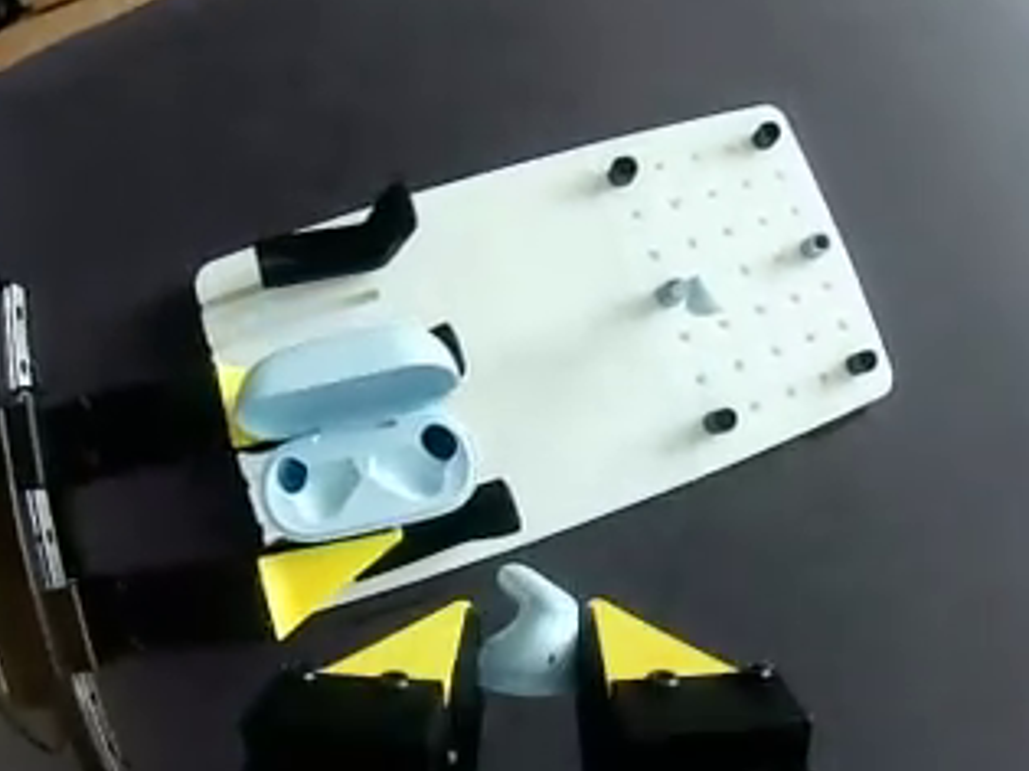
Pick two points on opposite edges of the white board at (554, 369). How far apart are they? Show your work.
Physical size ~ 15.7 cm
Endpoints: (490, 175), (603, 513)
Apparent size = sqrt((603 - 490)**2 + (513 - 175)**2) = 356 px
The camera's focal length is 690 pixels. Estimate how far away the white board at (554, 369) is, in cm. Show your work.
Depth = focal length * physical size / apparent size = 690 * 15.7 / 356 = 30.4 cm
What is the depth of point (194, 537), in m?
0.266
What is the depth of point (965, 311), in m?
0.333
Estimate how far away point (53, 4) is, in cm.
104.1
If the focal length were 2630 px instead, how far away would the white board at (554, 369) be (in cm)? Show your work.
Depth = focal length * physical size / apparent size = 2630 * 15.7 / 356 = 116.0 cm
